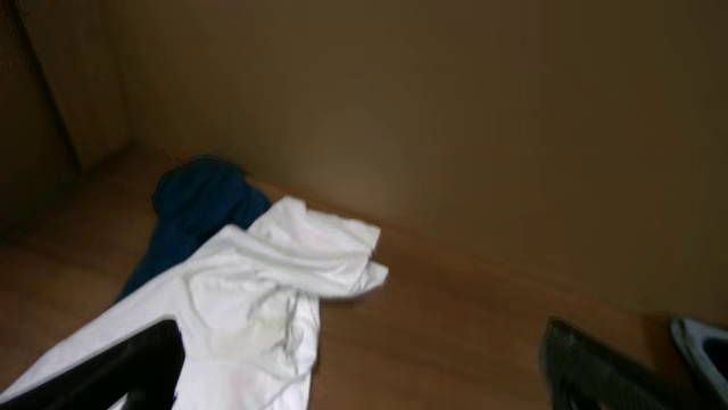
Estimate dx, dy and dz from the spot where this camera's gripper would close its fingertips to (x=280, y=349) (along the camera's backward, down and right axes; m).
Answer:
(-0.367, 0.146, -0.106)

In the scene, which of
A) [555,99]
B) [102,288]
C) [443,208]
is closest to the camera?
[555,99]

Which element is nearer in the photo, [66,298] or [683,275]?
[66,298]

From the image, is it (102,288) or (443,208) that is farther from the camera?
(443,208)

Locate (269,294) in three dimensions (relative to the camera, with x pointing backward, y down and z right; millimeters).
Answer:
(-516, 124, -135)

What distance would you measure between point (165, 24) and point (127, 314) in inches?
16.36

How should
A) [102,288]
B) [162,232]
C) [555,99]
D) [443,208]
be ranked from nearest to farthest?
1. [555,99]
2. [102,288]
3. [162,232]
4. [443,208]

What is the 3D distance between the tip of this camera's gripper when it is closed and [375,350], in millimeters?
456

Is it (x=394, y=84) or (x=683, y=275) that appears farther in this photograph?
(x=683, y=275)

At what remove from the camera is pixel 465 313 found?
1.949 ft

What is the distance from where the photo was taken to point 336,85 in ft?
1.748

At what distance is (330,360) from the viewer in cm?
49.4

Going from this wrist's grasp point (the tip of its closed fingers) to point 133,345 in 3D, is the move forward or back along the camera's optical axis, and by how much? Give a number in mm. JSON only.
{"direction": "back", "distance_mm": 19}

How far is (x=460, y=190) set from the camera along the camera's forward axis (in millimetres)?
593

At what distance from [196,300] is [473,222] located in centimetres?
44.3

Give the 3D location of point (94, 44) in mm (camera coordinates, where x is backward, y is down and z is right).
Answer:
(-583, -256, -431)

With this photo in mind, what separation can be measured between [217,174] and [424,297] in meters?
0.409

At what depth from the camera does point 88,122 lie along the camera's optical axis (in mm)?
623

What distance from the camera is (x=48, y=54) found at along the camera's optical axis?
1.722 feet

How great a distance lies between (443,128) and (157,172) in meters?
0.520

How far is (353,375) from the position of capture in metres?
0.487

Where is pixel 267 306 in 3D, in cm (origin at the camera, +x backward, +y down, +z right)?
(-50.4, 13.8, -13.3)

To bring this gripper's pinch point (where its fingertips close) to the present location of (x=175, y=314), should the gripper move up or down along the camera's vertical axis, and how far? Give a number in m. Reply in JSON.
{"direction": "down", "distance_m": 0.105}

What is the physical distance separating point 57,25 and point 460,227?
686mm

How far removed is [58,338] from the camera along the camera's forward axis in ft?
1.467

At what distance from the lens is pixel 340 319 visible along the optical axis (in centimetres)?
54.0

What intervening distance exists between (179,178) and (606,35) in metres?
0.644
